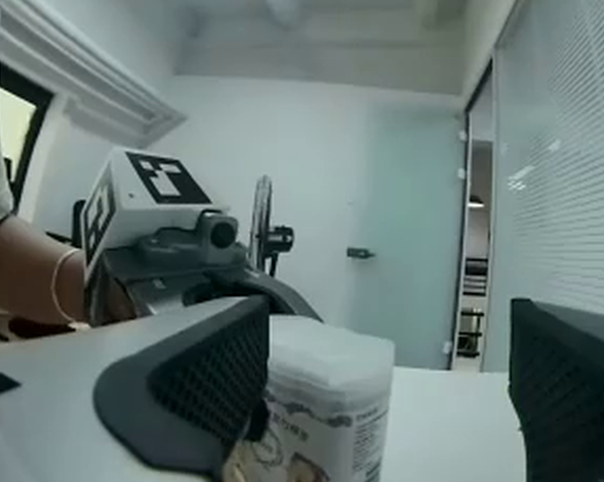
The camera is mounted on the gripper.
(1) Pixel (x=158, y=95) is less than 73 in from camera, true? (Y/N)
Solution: N
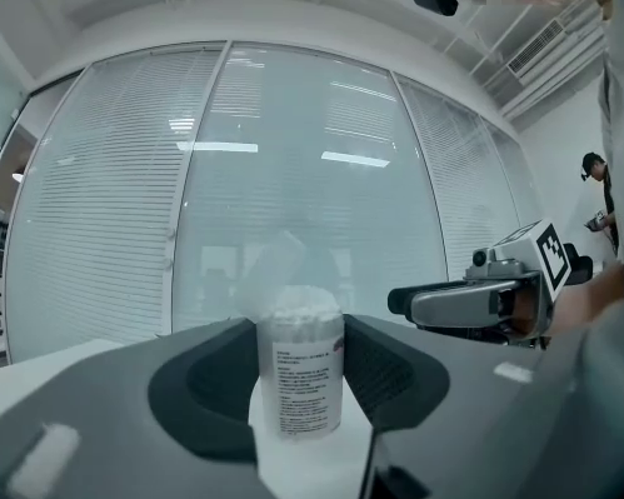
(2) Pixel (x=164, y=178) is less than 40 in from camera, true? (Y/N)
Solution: Y
